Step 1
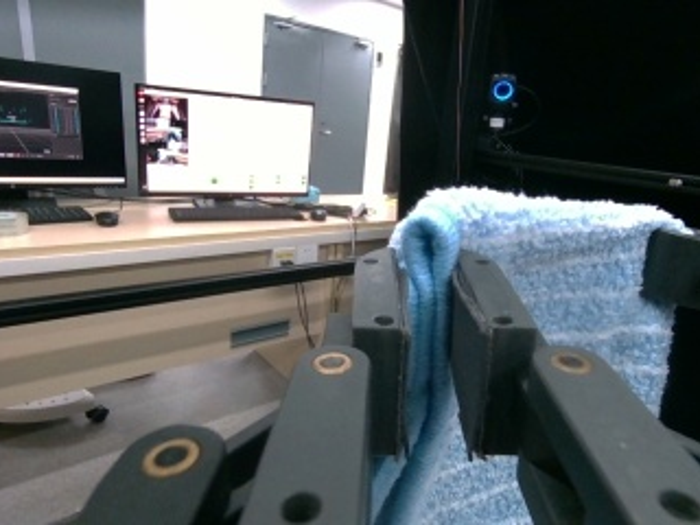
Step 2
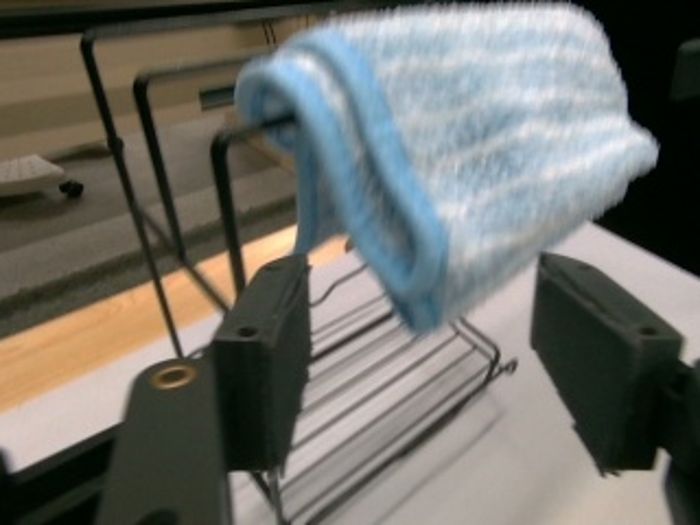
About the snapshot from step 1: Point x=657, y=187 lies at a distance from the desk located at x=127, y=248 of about 130 cm.
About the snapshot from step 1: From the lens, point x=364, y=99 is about 513 cm away.
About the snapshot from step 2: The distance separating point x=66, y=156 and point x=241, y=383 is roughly 210 cm.
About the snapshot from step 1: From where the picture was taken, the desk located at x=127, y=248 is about 125 cm away.
